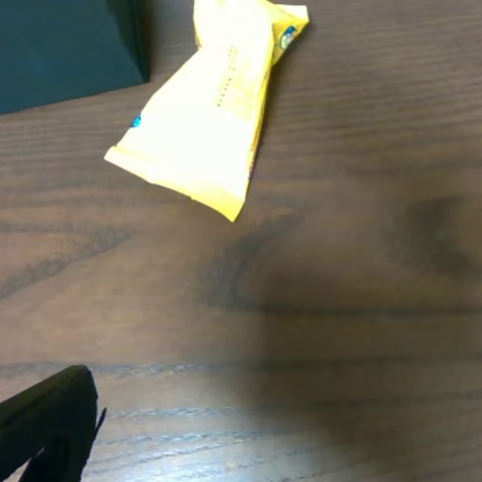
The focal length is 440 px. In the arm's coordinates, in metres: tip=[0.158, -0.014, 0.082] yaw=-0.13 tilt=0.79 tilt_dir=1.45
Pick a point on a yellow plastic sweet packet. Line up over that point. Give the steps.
Yellow plastic sweet packet: at (188, 146)
Going straight down, the gripper lands at: (303, 399)
Offset right in the picture: about -0.054 m
Offset up in the picture: about 0.111 m
Picture right, in the arm's axes = (cos(yaw), sin(yaw)) = (cos(-0.13), sin(-0.13)) = (0.992, -0.130)
Picture up, in the arm's axes = (-sin(yaw), cos(yaw)) = (0.130, 0.992)
Move = offset right * picture right + offset up * picture up = -0.054 * (0.992, -0.130) + 0.111 * (0.130, 0.992) = (-0.039, 0.117) m
Target = tip + move = (0.158, -0.014) + (-0.039, 0.117) = (0.119, 0.103) m
Distance to move = sqrt((-0.039)^2 + 0.117^2) = 0.123 m
Lined up before moving (within 0.02 m)? 0.123 >= 0.02, so no
